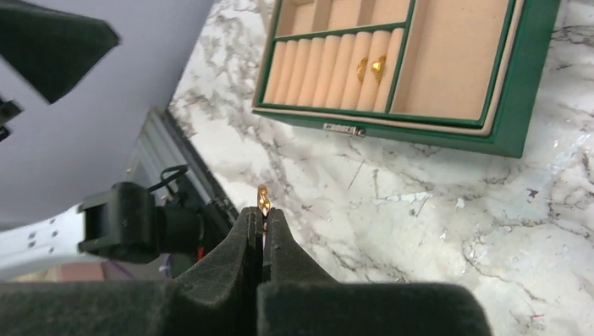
### Need depth of the point at column 359, row 273 from the camera.
A) 5.9 inches B) 19.3 inches C) 8.7 inches D) 13.0 inches
D) 13.0 inches

### What's the depth to the point at column 424, row 218?
A) 11.6 inches B) 20.7 inches
A) 11.6 inches

### How far away from the viewer does the point at column 210, row 88 sit?
A) 21.5 inches B) 15.1 inches C) 10.6 inches D) 30.6 inches
A) 21.5 inches

### Does the point at column 196, row 70 appear closer to the camera than the point at column 335, row 168 in this picture?
A) Yes B) No
B) No

### Looking at this photo, what's the depth of the point at column 382, row 33?
A) 6.4 inches B) 11.0 inches C) 3.7 inches
B) 11.0 inches

